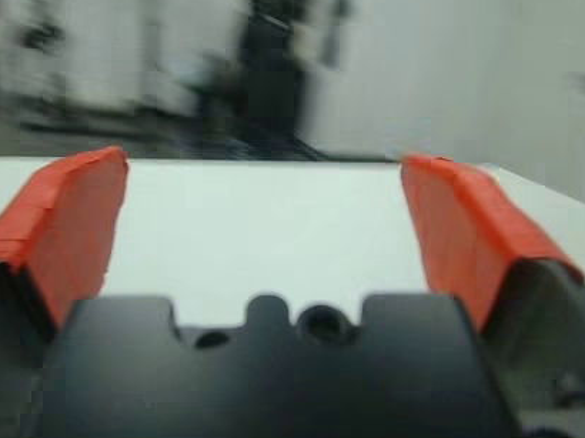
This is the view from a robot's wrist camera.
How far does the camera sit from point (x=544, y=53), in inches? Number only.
117.1

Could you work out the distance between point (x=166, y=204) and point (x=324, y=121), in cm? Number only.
300.8

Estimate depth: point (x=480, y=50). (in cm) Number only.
338.2

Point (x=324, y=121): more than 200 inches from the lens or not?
Nope.

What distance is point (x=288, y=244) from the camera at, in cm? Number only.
45.4

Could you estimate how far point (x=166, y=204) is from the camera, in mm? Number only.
483

